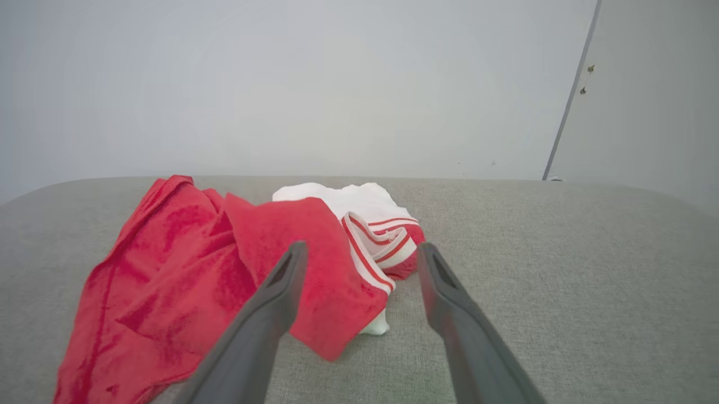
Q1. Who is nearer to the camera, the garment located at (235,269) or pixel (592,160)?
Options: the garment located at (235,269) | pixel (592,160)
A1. the garment located at (235,269)

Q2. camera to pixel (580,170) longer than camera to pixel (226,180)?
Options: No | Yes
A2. Yes

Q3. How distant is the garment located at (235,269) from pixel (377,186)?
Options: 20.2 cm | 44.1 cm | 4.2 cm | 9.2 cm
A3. 20.2 cm

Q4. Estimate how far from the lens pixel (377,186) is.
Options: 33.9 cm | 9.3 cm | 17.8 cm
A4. 33.9 cm

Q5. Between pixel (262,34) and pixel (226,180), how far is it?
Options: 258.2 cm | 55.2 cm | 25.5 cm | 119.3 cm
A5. 25.5 cm

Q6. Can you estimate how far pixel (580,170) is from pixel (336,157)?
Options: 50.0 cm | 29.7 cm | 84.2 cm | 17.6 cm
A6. 50.0 cm

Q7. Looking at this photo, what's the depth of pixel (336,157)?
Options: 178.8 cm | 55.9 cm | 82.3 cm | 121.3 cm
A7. 55.9 cm

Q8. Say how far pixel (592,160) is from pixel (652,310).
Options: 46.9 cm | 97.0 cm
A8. 46.9 cm

